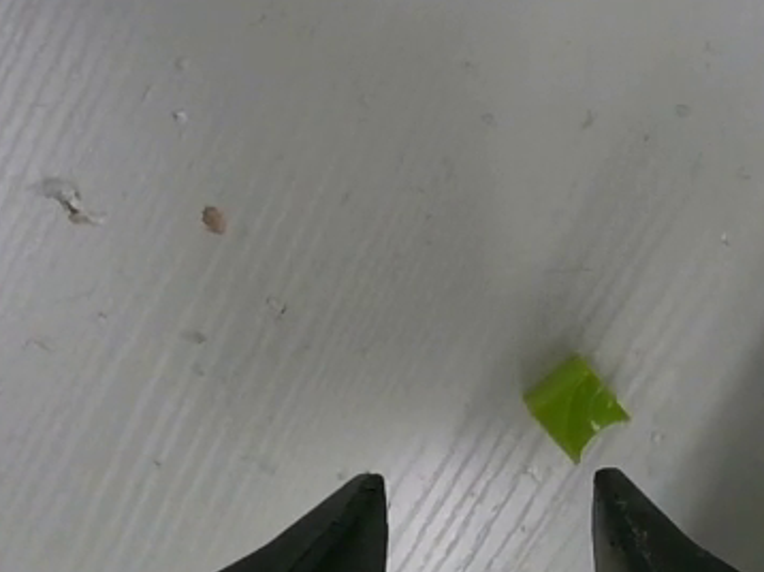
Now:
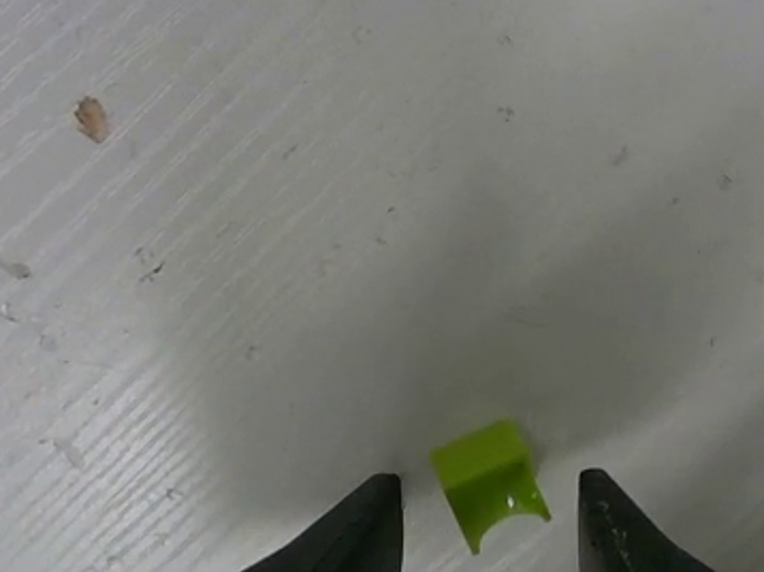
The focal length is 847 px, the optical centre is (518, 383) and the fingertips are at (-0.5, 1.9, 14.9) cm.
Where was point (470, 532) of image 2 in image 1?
[570, 448]
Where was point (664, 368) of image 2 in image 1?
[690, 273]
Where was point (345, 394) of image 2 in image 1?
[441, 365]
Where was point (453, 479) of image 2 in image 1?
[540, 407]
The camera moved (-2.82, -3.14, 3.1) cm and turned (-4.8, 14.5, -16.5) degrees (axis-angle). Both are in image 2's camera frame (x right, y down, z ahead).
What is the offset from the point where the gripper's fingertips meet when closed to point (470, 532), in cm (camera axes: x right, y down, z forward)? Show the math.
In image 1: (570, 448)
Lens distortion: small
Corrected for the turn = (570, 448) rotated by (4.8, -14.5, 16.5) degrees = (346, 359)
Disparity in y = 359 - 532 = -173 px
Pixels from centre = 359 - 383 = -24 px
Depth = (focal length * move down - pixels from centre * move ahead) / disparity = (847 * (-3.14) - (-24) * 3.1) / (-173) = (-2659.58 - (-74.4)) / (-173) = -2585.18 / (-173) = 14.9 cm
Right of the camera = (x - centre x) * depth / focal length = (470 - 518) * 14.9 / 847 = -0.8 cm
Down from the camera = (y - centre y) * depth / focal length = (532 - 383) * 14.9 / 847 = 2.6 cm
Offset = (right, down, depth) - fingertips = (-0.8, 2.6, 14.9) - (-0.5, 1.9, 14.9) = (-0.3, 0.7, 0.0) cm
Between the fingers? yes
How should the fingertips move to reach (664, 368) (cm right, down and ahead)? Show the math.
In image 1: (690, 273)
Lens distortion: small
Corrected for the turn = (690, 273) rotated by (4.8, -14.5, 16.5) degrees = (511, 227)
Disparity in x = 511 - 664 = -153 px
Pixels from centre = 511 - 518 = -7 px
Depth = (focal length * move right - pixels from centre * move ahead) / disparity = (847 * (-2.82) - (-7) * 3.1) / (-153) = (-2388.54 - (-21.7)) / (-153) = -2366.84 / (-153) = 15.5 cm
Right of the camera = (x - centre x) * depth / focal length = (664 - 518) * 15.5 / 847 = 2.7 cm
Down from the camera = (y - centre y) * depth / focal length = (368 - 383) * 15.5 / 847 = -0.3 cm
Offset = (right, down, depth) - fingertips = (2.7, -0.3, 15.5) - (-0.5, 1.9, 14.9) = (3.2, -2.2, 0.6) cm
Between the fingers? no
